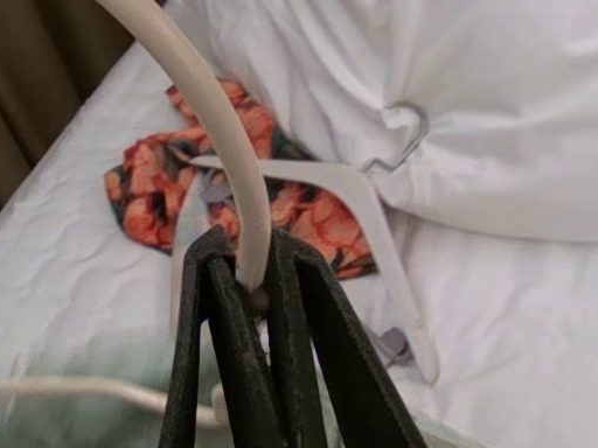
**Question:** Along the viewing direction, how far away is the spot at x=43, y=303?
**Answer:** 94.2 centimetres.

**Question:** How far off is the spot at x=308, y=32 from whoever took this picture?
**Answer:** 95.0 centimetres.

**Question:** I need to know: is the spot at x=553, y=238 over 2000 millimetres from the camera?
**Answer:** No.

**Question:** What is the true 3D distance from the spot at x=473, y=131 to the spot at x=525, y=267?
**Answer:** 17.0 centimetres.

